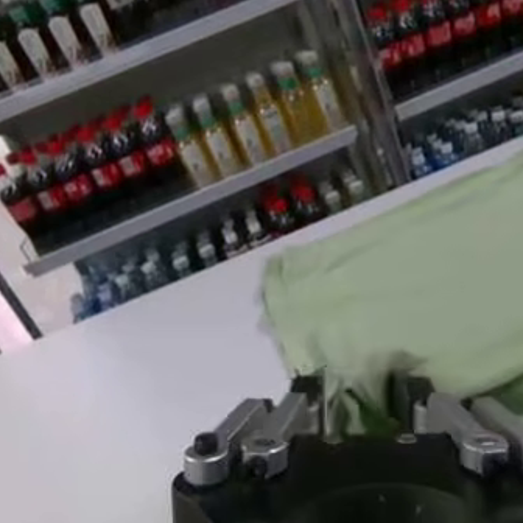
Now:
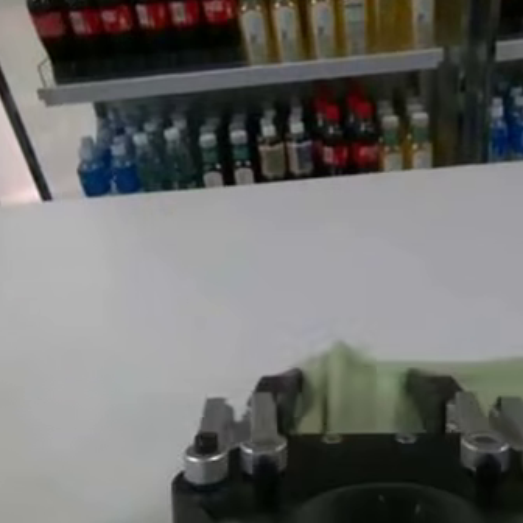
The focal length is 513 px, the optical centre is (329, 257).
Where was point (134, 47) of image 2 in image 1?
[97, 205]
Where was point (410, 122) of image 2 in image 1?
[348, 191]
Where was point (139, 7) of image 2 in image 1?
[94, 171]
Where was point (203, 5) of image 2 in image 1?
[146, 153]
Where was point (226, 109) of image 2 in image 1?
[191, 232]
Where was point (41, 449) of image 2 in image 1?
[92, 471]
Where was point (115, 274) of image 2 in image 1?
[119, 359]
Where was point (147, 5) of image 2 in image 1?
[100, 168]
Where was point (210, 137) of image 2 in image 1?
[183, 259]
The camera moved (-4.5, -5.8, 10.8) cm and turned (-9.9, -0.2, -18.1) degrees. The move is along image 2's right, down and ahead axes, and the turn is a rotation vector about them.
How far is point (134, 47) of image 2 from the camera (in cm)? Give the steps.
In image 1: (97, 205)
Lens distortion: small
Without the rotation = (97, 205) rotated by (9.9, 0.2, 18.1) degrees = (132, 41)
Shift in y = 41 - 47 = -6 px, too small to triangulate
Depth by eye ≈ 108.8 cm
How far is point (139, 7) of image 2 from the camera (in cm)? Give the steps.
In image 1: (94, 171)
Lens distortion: small
Without the rotation = (94, 171) rotated by (9.9, 0.2, 18.1) degrees = (137, 4)
Shift in y = 4 - 7 = -3 px, too small to triangulate
Depth by eye ≈ 104.1 cm
